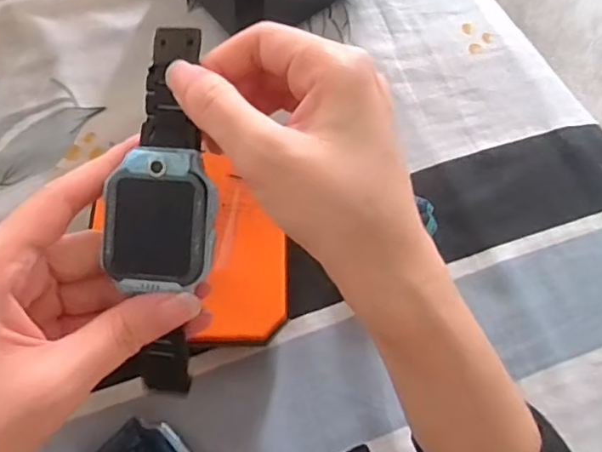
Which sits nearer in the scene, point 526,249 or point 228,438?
point 228,438

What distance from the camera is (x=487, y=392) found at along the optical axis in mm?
196

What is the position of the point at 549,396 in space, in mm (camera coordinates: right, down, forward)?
(126, 85, 300)

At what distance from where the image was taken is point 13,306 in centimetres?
19.5

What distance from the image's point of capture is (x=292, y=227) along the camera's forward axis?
194 mm

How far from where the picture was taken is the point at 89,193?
8.35 inches

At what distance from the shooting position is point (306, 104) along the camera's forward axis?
0.658 ft

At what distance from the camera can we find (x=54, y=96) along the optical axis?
35.0 cm

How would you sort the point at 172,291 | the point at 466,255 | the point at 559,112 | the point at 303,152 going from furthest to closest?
the point at 559,112
the point at 466,255
the point at 172,291
the point at 303,152

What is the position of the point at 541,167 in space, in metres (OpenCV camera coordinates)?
(0.147, -0.037, 0.347)

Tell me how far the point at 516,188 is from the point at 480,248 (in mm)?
47

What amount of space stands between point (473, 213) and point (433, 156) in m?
0.042

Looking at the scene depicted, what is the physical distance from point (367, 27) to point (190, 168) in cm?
22.3

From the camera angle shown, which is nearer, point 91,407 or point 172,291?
point 172,291

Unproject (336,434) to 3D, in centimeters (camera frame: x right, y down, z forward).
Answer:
(1.7, 10.1, 29.3)

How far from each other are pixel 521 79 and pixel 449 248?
13.5 centimetres

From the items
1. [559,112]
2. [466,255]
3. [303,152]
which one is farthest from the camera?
[559,112]

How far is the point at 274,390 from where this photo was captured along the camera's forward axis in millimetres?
298

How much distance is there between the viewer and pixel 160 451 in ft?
0.901

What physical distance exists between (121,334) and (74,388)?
0.022 meters

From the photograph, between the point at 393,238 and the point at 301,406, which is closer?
the point at 393,238

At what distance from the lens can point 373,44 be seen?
375mm

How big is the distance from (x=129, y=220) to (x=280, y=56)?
8.2 cm
